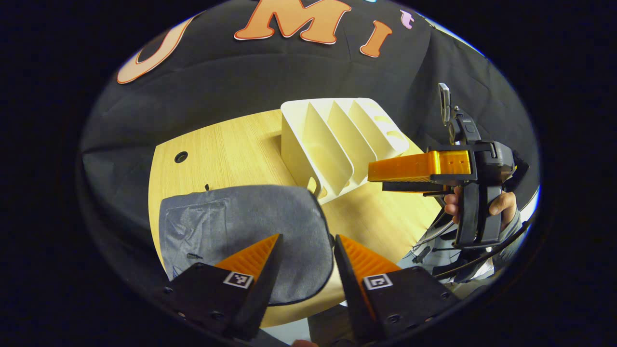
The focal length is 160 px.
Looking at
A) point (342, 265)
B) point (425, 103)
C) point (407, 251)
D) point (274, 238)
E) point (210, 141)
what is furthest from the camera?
point (425, 103)

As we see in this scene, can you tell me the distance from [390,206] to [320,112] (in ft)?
1.260

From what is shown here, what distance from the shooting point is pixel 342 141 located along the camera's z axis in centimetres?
42.4

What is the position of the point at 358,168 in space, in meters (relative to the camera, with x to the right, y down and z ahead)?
(0.143, -0.026, 0.410)

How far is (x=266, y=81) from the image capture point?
1.477 feet

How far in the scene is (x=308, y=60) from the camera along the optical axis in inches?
17.59

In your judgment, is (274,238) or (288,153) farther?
(288,153)

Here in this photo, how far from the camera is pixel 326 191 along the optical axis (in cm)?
41.0

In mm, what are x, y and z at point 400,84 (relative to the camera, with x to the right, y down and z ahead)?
(459, -516, 526)

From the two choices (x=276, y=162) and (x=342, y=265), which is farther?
(x=276, y=162)

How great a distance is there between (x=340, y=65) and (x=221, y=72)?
465 mm

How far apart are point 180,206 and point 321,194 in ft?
1.210

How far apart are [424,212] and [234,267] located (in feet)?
1.913

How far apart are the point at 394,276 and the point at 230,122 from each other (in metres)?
0.648

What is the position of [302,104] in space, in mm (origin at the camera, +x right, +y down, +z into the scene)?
(-13, -212, 360)

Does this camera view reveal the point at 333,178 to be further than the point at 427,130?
No

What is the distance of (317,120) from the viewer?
36.0cm

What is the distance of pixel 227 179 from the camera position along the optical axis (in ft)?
1.266

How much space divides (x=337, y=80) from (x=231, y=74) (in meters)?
0.441

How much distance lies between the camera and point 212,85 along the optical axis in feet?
1.154

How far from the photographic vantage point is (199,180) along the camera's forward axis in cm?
36.1

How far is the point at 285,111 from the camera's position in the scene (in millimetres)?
340

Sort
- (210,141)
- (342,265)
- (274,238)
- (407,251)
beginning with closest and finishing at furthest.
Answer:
(342,265)
(274,238)
(407,251)
(210,141)
